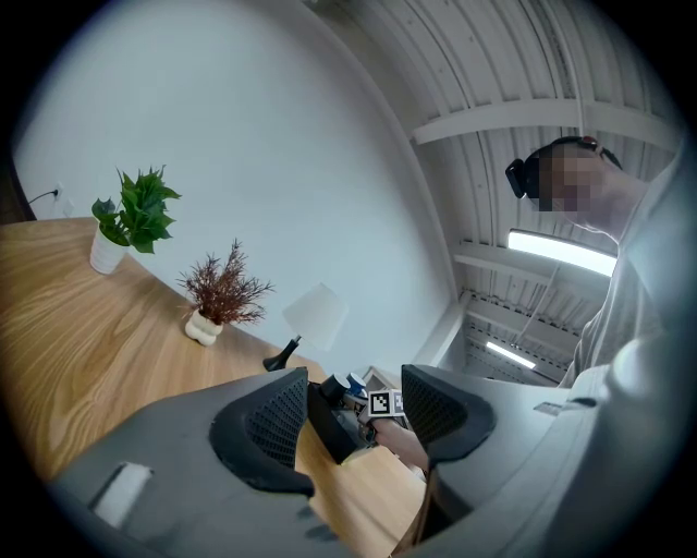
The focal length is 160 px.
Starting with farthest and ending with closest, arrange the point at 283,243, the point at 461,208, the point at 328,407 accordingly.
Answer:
the point at 461,208, the point at 283,243, the point at 328,407

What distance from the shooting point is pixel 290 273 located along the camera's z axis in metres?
1.035

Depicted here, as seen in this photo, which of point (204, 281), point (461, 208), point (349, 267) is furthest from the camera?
point (461, 208)

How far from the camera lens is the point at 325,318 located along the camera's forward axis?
20.13 inches

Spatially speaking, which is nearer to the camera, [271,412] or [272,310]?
[271,412]

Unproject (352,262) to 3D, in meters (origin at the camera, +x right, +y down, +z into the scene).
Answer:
(0.015, -0.132, 1.268)

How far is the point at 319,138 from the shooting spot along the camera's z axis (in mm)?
916

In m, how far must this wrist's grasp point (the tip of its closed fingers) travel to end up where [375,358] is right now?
1.785

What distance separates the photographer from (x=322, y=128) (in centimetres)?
90.4

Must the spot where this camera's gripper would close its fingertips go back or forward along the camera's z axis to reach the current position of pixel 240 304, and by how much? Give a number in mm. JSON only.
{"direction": "forward", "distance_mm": 293}

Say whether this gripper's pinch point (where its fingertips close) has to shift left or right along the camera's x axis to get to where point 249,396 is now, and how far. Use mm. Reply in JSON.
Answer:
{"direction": "left", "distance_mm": 55}

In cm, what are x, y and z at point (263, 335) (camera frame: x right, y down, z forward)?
(-59.2, 38.1, 100.7)

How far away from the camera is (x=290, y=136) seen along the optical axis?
2.679 ft

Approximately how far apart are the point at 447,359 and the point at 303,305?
347.9cm

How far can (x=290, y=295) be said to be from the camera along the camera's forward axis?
1062mm

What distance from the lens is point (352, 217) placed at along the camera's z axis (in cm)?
118.8

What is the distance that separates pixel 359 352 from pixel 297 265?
3.438 ft

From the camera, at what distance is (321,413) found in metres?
0.400

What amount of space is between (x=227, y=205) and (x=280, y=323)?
2.644ft

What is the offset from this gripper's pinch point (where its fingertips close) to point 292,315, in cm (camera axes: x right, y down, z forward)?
(-19.3, 6.3, 39.3)

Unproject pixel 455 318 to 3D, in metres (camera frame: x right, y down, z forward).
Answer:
(1.623, 0.613, 2.246)

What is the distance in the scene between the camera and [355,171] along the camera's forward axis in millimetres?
1117

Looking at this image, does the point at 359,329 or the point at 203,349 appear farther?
the point at 359,329

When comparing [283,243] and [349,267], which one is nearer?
[283,243]

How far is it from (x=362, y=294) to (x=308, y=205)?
816 millimetres

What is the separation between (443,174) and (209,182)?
2.160 metres

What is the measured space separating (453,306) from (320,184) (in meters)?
2.553
